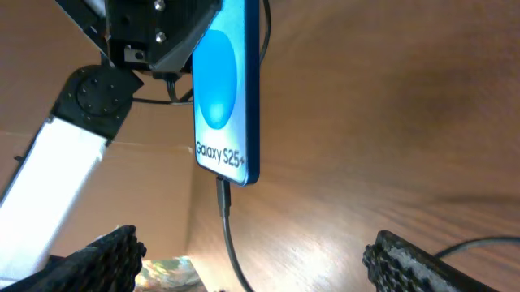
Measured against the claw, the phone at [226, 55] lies left.
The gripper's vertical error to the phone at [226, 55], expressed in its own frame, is 56 mm up.
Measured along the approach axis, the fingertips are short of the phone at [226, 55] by 75 mm.
